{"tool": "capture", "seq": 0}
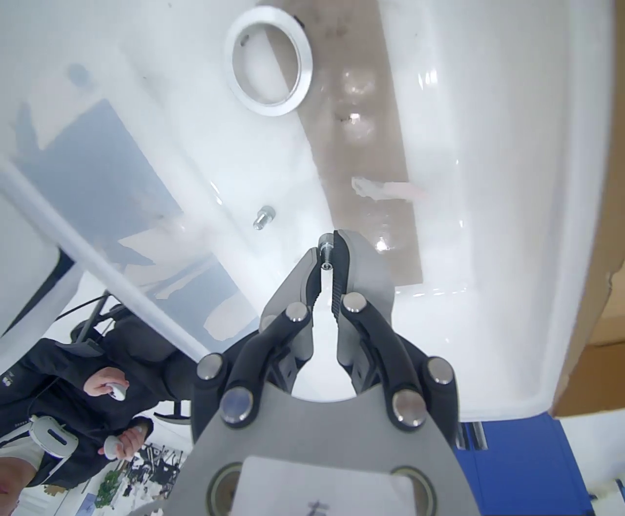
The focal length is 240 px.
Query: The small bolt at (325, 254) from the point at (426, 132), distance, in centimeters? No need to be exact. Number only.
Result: 10
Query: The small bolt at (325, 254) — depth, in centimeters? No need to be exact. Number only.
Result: 13
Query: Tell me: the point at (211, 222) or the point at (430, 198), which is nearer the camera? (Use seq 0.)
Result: point at (430, 198)
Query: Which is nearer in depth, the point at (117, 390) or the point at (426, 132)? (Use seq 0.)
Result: point at (426, 132)
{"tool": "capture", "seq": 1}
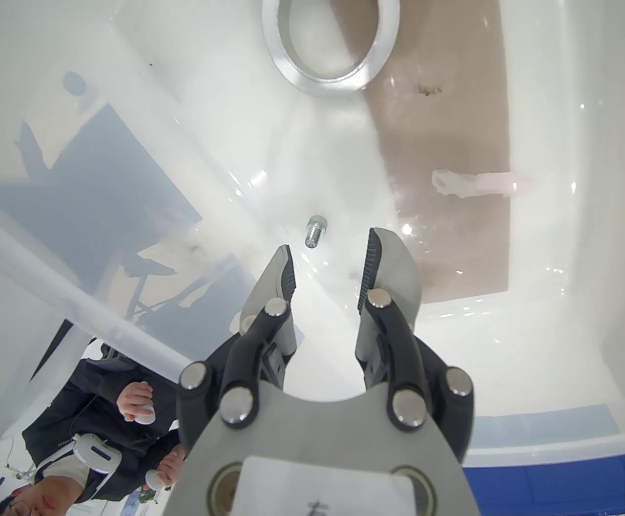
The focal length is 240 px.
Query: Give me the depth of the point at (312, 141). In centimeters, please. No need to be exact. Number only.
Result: 12
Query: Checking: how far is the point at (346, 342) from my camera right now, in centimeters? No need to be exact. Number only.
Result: 25
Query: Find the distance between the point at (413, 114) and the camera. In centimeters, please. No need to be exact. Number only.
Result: 11
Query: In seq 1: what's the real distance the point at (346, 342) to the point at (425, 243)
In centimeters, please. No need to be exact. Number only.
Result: 14
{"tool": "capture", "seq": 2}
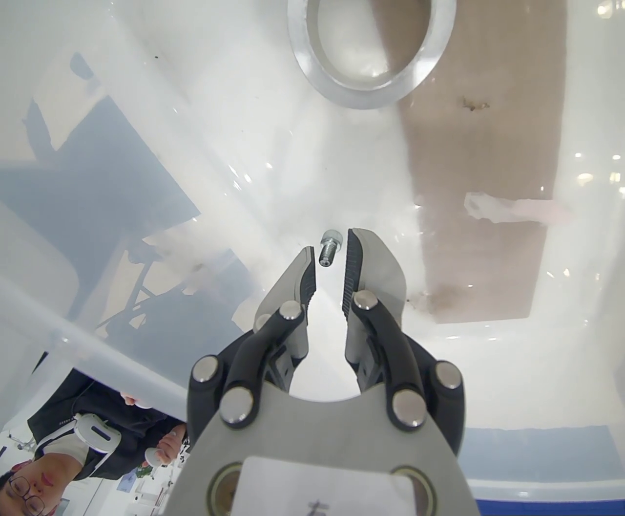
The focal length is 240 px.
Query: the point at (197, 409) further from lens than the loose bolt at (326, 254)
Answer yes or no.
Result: No
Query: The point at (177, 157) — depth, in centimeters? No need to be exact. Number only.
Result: 12
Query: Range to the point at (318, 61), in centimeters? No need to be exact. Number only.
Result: 8
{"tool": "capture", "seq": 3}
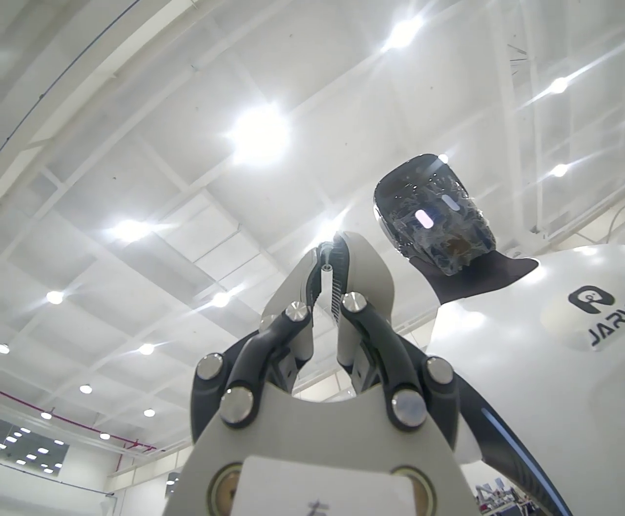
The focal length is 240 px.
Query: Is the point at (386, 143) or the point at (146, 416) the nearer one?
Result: point at (386, 143)
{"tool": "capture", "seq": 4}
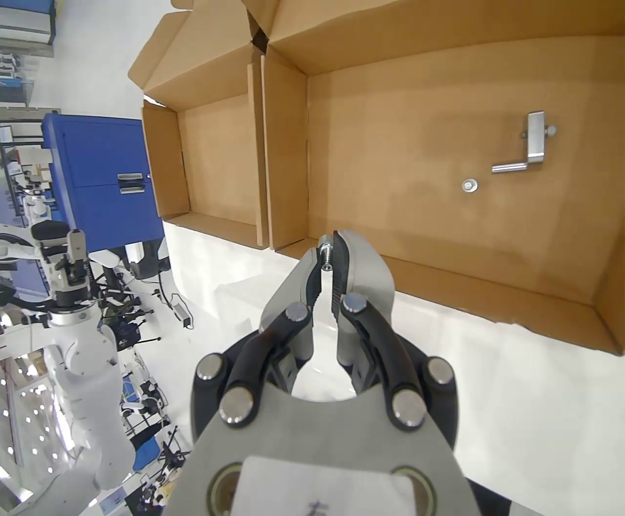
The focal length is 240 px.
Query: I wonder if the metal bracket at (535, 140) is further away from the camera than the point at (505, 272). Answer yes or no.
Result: No
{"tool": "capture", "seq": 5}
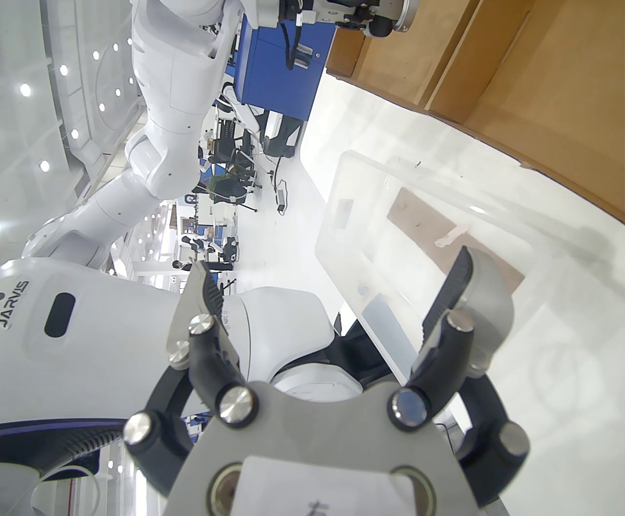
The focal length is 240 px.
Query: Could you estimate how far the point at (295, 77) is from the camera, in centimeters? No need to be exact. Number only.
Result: 119
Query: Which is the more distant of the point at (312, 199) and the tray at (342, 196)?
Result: point at (312, 199)
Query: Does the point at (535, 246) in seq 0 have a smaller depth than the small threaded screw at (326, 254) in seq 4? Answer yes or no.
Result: No
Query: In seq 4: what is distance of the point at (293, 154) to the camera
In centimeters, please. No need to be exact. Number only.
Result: 28
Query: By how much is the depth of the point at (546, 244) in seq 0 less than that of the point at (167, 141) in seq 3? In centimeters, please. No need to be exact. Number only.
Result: 365
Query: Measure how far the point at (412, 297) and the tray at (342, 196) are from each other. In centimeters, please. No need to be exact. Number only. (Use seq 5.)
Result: 20
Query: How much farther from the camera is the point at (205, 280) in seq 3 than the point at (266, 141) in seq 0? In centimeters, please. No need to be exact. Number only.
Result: 464
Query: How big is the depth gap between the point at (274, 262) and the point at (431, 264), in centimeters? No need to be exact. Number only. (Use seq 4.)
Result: 15
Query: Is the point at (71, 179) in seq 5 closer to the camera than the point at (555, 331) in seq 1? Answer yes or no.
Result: No
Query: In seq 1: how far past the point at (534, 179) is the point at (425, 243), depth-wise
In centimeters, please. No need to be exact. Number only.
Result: 3
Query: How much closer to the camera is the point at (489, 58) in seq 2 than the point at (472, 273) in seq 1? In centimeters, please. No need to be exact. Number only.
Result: 9
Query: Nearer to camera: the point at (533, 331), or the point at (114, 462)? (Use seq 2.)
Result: point at (533, 331)
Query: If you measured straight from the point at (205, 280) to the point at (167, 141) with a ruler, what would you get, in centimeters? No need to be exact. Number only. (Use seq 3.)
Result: 268
